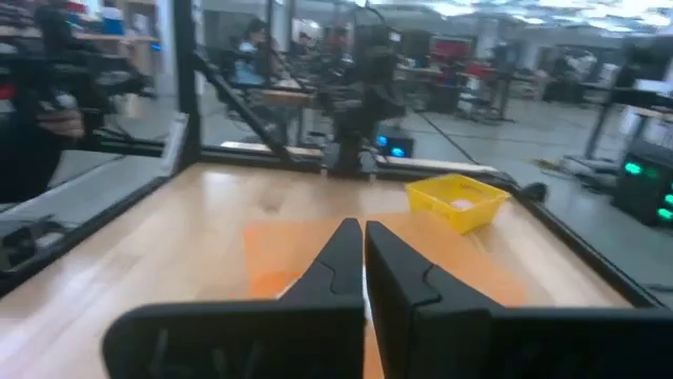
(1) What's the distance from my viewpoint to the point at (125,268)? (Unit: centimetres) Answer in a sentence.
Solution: The camera is 40cm from the point at (125,268).
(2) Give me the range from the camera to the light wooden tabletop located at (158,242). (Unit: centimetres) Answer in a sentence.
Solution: The depth is 46cm.
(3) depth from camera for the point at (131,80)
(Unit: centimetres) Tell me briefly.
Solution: 91cm or so.
